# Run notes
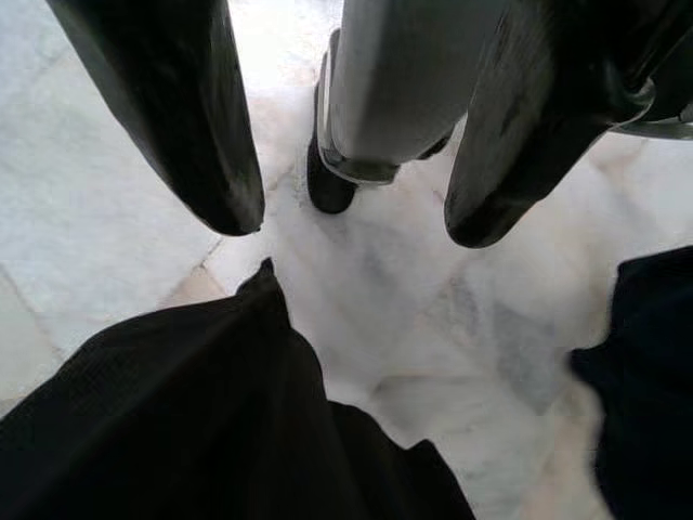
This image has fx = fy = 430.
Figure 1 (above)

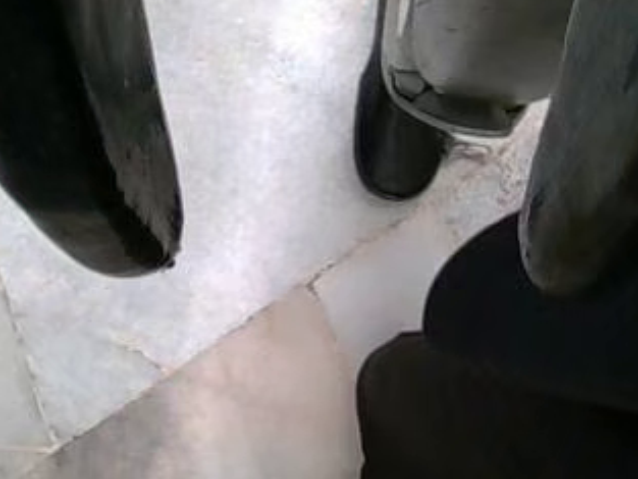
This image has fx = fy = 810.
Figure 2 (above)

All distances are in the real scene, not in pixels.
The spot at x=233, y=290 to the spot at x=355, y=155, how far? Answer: Estimated: 138mm.
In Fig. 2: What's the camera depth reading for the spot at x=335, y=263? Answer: Around 636mm.
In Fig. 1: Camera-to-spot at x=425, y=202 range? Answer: That's 645mm.
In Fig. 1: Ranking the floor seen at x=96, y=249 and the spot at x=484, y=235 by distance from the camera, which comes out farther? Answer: The floor seen at x=96, y=249 sits farther back.
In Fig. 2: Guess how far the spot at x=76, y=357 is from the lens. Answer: Its depth is about 618mm.
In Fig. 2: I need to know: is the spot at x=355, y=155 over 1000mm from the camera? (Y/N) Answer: N
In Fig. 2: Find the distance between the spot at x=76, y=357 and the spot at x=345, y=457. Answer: About 218mm apart.
